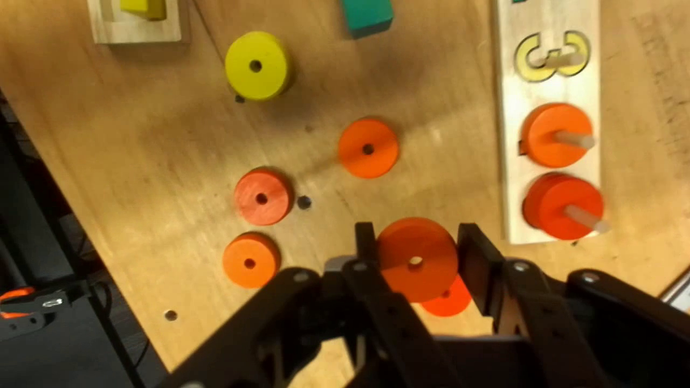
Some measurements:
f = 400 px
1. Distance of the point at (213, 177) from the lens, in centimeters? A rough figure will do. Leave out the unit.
26
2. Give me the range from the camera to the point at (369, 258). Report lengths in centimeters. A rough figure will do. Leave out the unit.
14
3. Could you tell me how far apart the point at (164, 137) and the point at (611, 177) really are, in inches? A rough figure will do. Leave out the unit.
11
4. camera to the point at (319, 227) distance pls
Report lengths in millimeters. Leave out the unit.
268
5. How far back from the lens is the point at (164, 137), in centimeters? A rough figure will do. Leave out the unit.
26
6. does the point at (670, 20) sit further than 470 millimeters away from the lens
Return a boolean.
False
